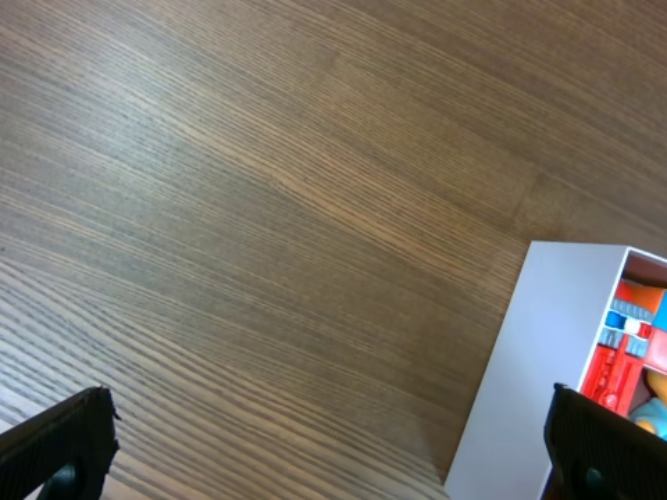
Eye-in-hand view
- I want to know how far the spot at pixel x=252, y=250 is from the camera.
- 0.299 metres
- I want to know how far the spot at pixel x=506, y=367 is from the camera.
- 0.299 metres
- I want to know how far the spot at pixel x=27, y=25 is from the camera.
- 0.278 metres
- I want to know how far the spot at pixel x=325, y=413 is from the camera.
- 0.310 metres
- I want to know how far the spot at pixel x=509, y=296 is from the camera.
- 0.323 metres
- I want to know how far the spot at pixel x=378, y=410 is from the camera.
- 0.314 metres
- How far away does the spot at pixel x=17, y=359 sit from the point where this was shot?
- 0.284 metres
